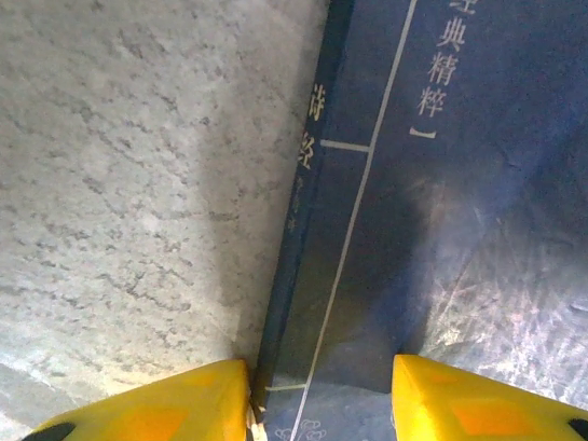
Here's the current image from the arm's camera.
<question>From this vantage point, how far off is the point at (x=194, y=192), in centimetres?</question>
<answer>7.2</answer>
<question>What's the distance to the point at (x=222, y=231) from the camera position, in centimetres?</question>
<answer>7.7</answer>
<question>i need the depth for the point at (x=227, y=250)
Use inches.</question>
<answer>3.1</answer>
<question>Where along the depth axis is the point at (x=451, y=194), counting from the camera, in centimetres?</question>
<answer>7.5</answer>
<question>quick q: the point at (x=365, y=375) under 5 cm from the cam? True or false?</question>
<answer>false</answer>
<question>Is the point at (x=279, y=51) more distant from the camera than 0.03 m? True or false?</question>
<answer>true</answer>
